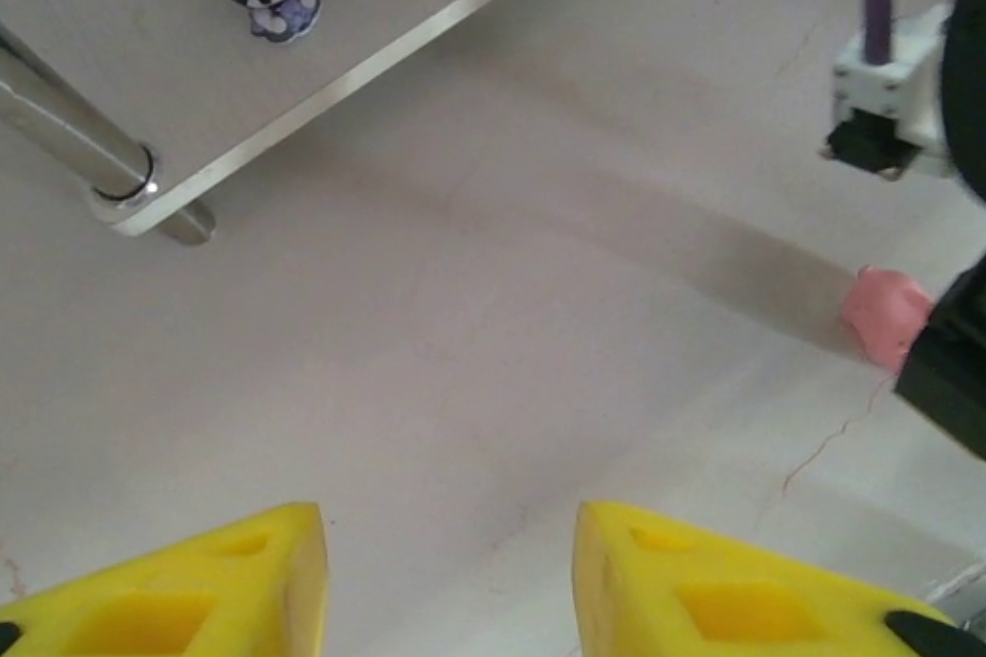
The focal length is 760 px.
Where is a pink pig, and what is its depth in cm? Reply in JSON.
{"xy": [887, 307], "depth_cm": 29.7}
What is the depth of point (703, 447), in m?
0.314
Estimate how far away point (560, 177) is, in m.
0.357
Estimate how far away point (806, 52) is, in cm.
36.0
